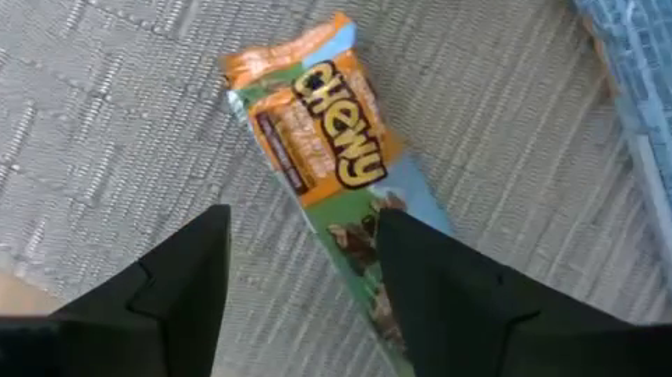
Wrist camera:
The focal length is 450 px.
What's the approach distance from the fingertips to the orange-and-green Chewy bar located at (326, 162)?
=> 14mm
